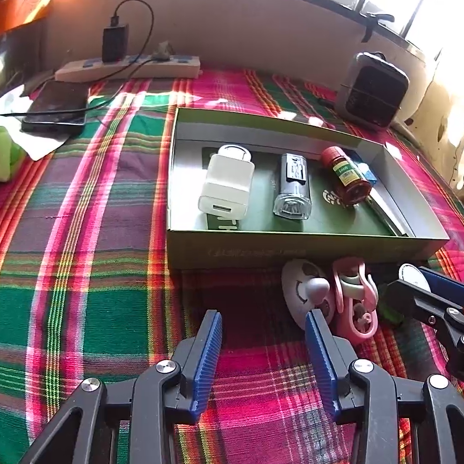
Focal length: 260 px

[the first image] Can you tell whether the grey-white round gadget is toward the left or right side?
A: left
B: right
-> B
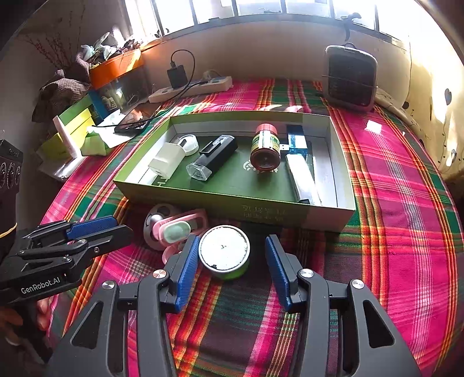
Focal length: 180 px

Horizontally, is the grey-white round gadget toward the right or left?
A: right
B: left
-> B
